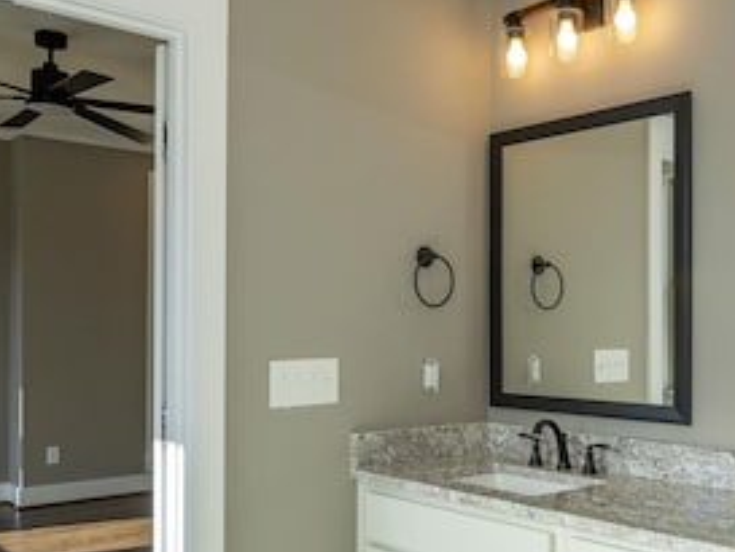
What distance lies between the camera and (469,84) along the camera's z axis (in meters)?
3.07

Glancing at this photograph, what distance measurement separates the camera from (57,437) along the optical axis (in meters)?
6.78

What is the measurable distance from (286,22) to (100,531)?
4221 mm

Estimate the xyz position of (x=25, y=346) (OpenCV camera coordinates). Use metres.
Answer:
(-2.38, 0.52, 6.70)

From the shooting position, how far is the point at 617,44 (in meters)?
2.70

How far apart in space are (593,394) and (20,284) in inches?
201

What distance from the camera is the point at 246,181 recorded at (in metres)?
2.54

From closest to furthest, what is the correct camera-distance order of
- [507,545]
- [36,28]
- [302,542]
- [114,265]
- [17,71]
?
[507,545], [302,542], [36,28], [17,71], [114,265]

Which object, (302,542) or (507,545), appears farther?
(302,542)

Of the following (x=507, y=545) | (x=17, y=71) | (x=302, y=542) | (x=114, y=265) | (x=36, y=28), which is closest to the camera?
(x=507, y=545)

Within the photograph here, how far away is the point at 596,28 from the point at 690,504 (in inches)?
58.3

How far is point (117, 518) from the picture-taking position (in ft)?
20.5

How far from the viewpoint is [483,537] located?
2.23 meters

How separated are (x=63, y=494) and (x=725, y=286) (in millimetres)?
5680

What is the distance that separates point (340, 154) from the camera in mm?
2737

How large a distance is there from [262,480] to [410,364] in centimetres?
62

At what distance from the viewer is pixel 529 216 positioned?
2946 mm

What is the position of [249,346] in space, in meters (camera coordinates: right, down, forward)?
(-0.32, 0.20, 2.53)

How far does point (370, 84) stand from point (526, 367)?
1.03 meters

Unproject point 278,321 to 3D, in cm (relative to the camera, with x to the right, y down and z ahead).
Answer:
(-24, 13, 259)

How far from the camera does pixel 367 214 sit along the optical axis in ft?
9.14

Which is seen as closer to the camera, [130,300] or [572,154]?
[572,154]
